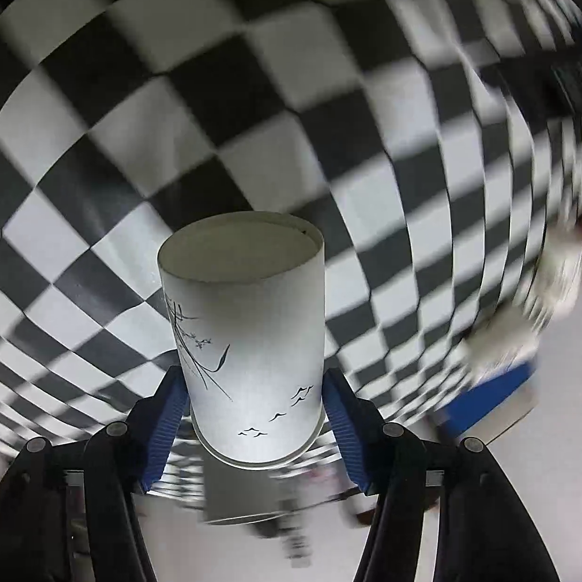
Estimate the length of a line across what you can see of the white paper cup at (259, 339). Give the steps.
True size: about 5.1 cm
Opposite edges: (175, 342), (323, 338)
Apparent size = sqrt((323 - 175)^2 + (342 - 338)^2) = 148 px
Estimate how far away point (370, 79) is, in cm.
9.4
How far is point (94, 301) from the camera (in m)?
0.15
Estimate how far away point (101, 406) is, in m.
0.22
